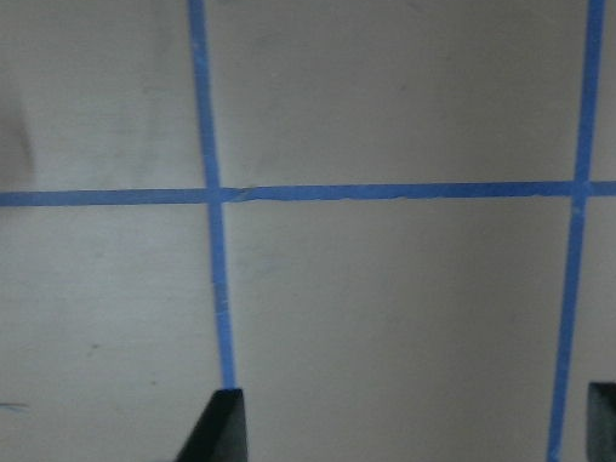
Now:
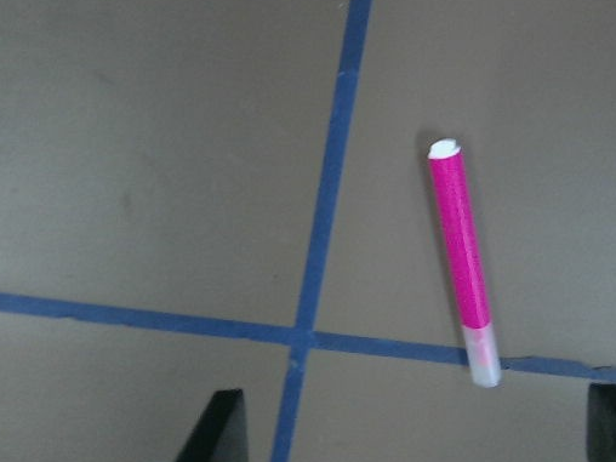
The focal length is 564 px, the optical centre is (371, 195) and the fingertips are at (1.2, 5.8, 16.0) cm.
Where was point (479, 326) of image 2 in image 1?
out of view
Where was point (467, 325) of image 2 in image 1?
out of view
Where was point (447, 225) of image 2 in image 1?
out of view
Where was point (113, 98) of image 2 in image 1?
[420, 20]
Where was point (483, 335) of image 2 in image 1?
out of view
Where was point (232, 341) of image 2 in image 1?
[525, 199]
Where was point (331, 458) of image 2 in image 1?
[613, 289]
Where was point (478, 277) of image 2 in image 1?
out of view
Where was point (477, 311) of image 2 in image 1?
out of view
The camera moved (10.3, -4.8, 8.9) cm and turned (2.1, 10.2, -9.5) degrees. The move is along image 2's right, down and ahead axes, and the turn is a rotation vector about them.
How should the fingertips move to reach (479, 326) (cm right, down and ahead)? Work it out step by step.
In image 1: out of view, so can't triangulate
Depth by eye ~ 29.2 cm
Right of the camera = (x - centre x) * depth / focal length = (479 - 371) * 29.2 / 564 = 5.6 cm
Down from the camera = (y - centre y) * depth / focal length = (326 - 195) * 29.2 / 564 = 6.8 cm
From the fingertips = (right, down, depth) - fingertips = (5.6, 6.8, 29.2) - (1.2, 5.8, 16.0) = (4.4, 1.0, 13.2) cm
Would the fingertips close on that exact spot? no
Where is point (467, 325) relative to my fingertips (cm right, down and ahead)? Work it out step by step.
In image 1: out of view, so can't triangulate
Depth by eye ~ 29.4 cm
Right of the camera = (x - centre x) * depth / focal length = (467 - 371) * 29.4 / 564 = 5.0 cm
Down from the camera = (y - centre y) * depth / focal length = (325 - 195) * 29.4 / 564 = 6.8 cm
From the fingertips = (right, down, depth) - fingertips = (5.0, 6.8, 29.4) - (1.2, 5.8, 16.0) = (3.8, 1.0, 13.4) cm
Would the fingertips close on that exact spot? no
